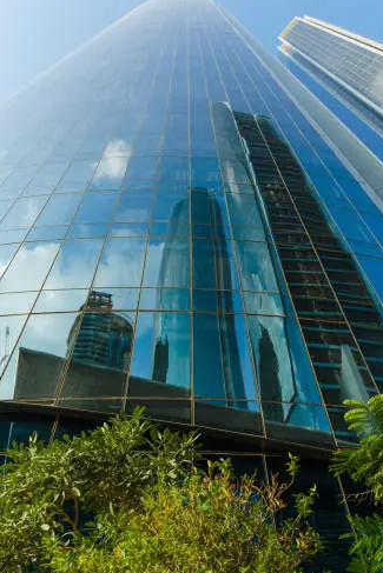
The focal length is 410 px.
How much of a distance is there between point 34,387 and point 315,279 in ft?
37.5

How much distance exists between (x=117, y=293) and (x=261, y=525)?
35.7 feet

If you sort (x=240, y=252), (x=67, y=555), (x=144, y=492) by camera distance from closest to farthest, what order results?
1. (x=67, y=555)
2. (x=144, y=492)
3. (x=240, y=252)

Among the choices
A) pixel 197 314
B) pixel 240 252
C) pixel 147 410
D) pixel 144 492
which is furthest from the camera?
pixel 240 252

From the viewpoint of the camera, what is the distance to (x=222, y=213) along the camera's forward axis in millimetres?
19464

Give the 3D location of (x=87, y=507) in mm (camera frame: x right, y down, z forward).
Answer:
(-1971, 4217, 7859)

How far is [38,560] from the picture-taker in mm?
7384

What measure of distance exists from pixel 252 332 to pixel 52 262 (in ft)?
29.7

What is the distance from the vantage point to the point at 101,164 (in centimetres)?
2370

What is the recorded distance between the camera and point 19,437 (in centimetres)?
1215

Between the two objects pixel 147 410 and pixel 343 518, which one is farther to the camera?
pixel 147 410

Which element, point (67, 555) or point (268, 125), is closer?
point (67, 555)

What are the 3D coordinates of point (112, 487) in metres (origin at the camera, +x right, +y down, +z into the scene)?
(-1.47, 3.75, 7.68)

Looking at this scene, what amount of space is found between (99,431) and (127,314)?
628cm

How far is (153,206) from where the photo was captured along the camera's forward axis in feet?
64.8

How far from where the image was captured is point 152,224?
18.8m

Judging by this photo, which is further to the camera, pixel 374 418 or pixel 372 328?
pixel 372 328

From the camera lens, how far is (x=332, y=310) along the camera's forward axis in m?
15.8

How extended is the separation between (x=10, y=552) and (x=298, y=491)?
7665mm

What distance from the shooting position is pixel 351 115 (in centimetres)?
7469

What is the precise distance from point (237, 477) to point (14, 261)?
12.9 m

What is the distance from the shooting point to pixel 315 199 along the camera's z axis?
21868mm

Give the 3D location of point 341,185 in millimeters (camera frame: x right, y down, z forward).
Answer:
(8855, -5999, 23802)
